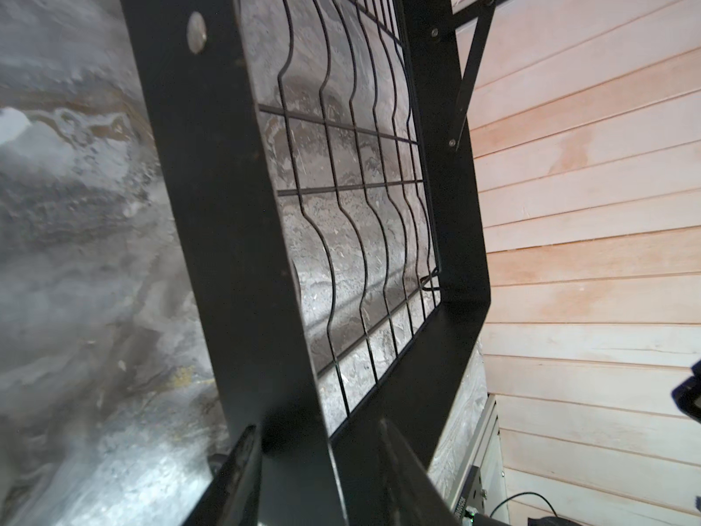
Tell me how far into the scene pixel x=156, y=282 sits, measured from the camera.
0.111 m

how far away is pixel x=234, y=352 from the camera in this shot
0.092 m

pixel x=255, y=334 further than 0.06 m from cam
yep

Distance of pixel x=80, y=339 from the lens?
0.089 m

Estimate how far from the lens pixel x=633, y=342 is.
0.551 m

